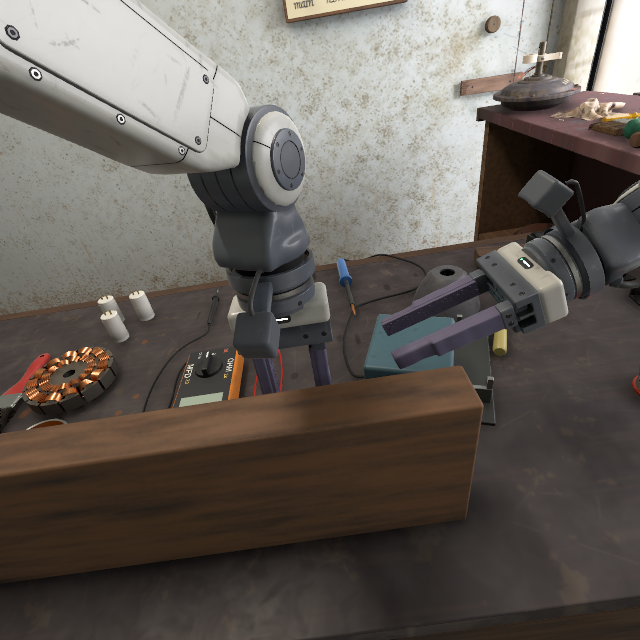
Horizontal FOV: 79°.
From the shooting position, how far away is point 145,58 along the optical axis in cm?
16.9

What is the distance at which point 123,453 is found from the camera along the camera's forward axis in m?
0.284

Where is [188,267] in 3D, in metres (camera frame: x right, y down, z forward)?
(-0.673, -0.269, 1.976)

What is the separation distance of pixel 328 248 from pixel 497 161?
850 mm

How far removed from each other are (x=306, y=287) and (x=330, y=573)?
0.841 feet

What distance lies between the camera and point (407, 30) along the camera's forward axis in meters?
1.380

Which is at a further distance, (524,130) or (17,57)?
(524,130)

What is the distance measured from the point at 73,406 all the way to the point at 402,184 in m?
1.526

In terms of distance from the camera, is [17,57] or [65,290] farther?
[65,290]

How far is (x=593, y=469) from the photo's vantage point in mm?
388

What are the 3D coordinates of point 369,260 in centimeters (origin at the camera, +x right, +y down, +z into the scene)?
(10.5, -12.6, 81.6)

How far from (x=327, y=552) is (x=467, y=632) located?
0.130 meters

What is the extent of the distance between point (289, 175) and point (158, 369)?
46.8 centimetres

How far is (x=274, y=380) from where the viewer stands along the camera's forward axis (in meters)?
0.356

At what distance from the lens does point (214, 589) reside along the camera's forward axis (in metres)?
0.347

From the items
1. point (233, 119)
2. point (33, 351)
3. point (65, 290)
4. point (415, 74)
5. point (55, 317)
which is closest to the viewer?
point (233, 119)

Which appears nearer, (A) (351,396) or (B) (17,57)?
(B) (17,57)

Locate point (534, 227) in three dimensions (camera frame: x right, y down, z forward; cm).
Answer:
(71.7, -30.9, 129.0)

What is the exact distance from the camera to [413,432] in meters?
0.286

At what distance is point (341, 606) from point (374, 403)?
182 millimetres

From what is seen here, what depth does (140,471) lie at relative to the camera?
290mm

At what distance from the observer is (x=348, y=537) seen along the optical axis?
1.207 feet

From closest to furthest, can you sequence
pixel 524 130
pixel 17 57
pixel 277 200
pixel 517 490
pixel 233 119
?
pixel 17 57
pixel 233 119
pixel 277 200
pixel 517 490
pixel 524 130
